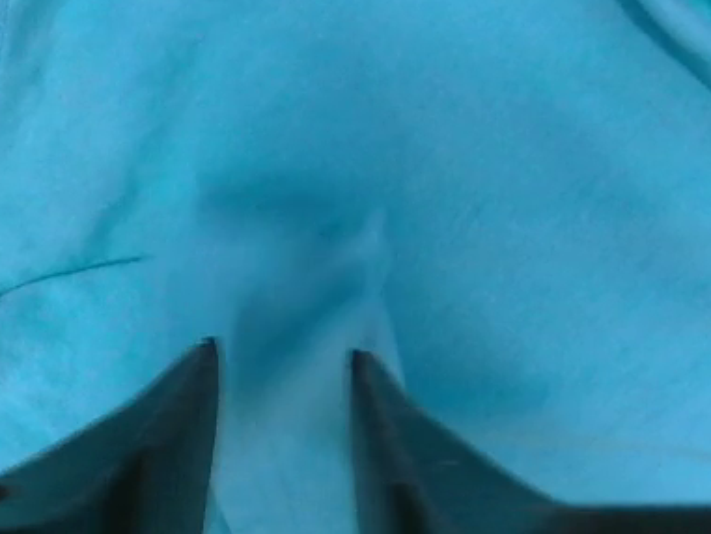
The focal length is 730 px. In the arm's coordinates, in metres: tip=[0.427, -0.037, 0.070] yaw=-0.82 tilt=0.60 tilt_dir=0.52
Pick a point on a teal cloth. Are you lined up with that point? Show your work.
Teal cloth: at (529, 112)
Where the gripper would land if it went straight down: (265, 289)
Gap right in the image ≈ 0.070 m
Gap up in the image ≈ 0.047 m
Image right, in the arm's axes = (cos(yaw), sin(yaw)) = (cos(-0.82), sin(-0.82)) = (0.682, -0.731)
Image up, in the arm's axes = (-sin(yaw), cos(yaw)) = (0.731, 0.682)
Move = gap right · image right + gap up · image up = 0.070 · (0.682, -0.731) + 0.047 · (0.731, 0.682) = (0.082, -0.019) m
Goal = tip + move = (0.427, -0.037) + (0.082, -0.019) = (0.509, -0.056) m
Length of the move = √(0.082² + (-0.019)²) = 0.084 m
Lined up (within 0.02 m)? 0.084 ≥ 0.02, so no
